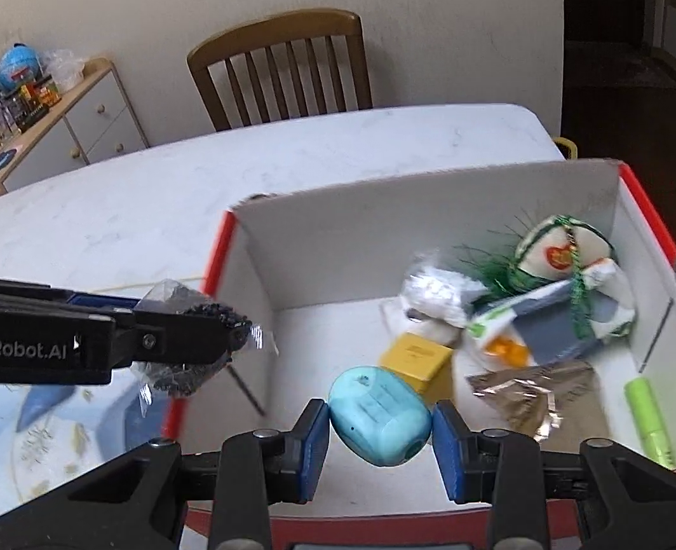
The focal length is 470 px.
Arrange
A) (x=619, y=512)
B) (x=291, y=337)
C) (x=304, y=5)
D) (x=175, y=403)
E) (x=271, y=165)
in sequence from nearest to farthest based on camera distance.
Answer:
(x=619, y=512) < (x=175, y=403) < (x=291, y=337) < (x=271, y=165) < (x=304, y=5)

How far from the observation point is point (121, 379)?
372mm

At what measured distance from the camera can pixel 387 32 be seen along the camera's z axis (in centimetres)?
107.9

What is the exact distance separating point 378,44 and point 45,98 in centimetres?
92.9

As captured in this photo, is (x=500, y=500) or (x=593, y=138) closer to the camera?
(x=500, y=500)

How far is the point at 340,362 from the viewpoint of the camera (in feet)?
1.11

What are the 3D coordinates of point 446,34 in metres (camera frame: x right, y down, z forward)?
(0.262, -0.619, 1.076)

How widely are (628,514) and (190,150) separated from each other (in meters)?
0.70

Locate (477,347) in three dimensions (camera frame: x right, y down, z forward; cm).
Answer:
(8.5, 4.4, 27.8)

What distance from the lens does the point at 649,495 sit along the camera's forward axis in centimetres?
6.5

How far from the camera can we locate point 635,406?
0.24 metres

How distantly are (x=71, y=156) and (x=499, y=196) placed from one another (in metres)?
1.15

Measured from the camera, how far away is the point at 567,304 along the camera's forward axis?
0.27m

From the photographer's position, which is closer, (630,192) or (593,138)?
(630,192)

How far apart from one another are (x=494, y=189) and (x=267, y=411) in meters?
0.22

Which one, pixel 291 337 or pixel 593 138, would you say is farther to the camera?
pixel 593 138

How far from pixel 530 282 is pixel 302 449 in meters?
0.25

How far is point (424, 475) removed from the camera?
10.51 inches

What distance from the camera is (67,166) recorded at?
1060 millimetres

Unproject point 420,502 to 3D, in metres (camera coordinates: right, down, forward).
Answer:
(0.047, 0.136, 0.256)

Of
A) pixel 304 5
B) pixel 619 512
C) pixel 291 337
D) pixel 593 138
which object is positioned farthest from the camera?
pixel 593 138

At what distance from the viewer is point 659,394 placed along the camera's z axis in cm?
23.4

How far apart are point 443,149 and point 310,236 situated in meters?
0.24
